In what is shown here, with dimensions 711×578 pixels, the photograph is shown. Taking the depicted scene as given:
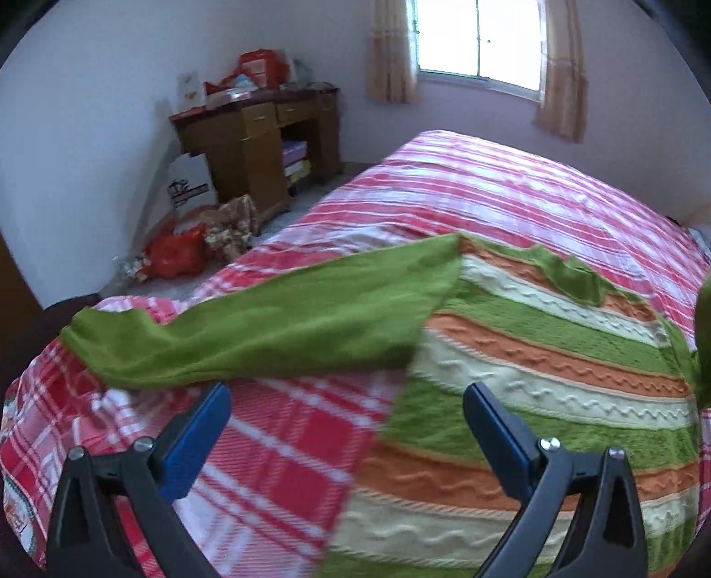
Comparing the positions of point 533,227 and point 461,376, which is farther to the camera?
point 533,227

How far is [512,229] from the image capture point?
38.4 centimetres

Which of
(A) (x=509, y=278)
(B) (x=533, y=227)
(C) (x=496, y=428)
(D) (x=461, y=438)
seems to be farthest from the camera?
(B) (x=533, y=227)

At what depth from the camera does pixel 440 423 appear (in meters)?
0.163

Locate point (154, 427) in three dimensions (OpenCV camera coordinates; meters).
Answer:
(-0.152, 0.103, 0.152)

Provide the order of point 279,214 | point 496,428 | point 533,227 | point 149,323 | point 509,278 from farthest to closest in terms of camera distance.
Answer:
point 279,214
point 533,227
point 509,278
point 149,323
point 496,428

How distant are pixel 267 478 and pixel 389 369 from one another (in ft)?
0.388

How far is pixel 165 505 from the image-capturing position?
38mm

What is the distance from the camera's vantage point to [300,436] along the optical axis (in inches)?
6.50

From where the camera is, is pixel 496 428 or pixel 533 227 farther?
pixel 533 227

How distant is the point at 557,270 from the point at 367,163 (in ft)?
7.135

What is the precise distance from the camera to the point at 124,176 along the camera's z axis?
41.93 inches

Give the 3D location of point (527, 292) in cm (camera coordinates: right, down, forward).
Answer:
(19.2, 0.2, 27.1)

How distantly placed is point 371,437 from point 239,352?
11.1 centimetres

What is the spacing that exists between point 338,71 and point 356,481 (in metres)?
2.465

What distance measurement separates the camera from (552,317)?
0.799ft

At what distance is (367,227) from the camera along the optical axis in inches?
13.80

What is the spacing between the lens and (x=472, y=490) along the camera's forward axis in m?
0.130

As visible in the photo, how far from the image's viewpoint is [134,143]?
1.044m

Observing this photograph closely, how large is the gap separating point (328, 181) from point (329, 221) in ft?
6.193

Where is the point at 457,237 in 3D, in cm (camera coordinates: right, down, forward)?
(12.2, -6.2, 31.6)

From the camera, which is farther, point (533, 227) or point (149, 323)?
point (533, 227)

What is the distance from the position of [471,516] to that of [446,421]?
69 mm
